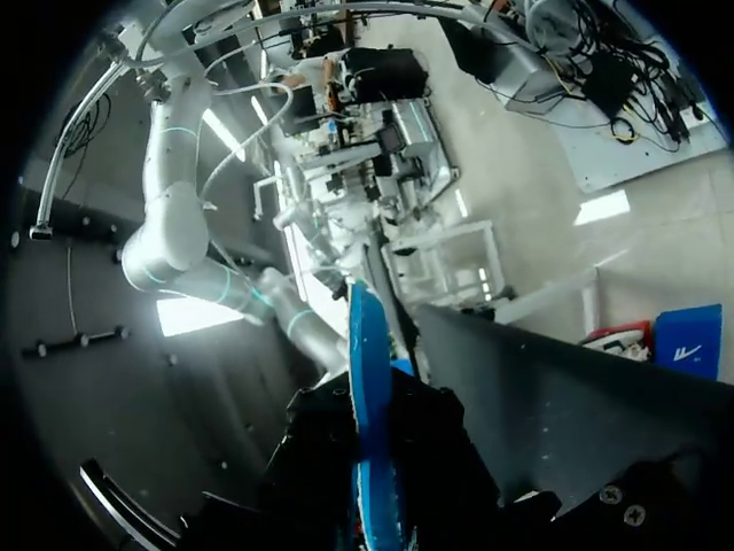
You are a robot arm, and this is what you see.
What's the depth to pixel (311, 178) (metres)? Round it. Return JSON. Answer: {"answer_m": 1.9}
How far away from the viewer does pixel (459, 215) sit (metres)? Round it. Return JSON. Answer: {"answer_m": 1.8}
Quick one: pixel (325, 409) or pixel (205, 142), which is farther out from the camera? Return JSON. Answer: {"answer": "pixel (205, 142)"}
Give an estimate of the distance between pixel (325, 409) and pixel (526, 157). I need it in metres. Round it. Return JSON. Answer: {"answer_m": 1.2}
